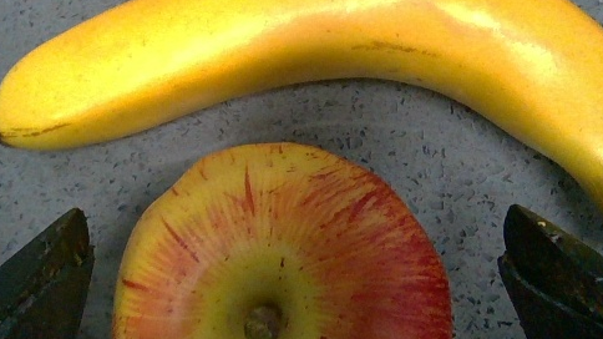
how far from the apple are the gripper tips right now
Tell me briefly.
Distance from the fingertips to the apple: 0.7 inches.
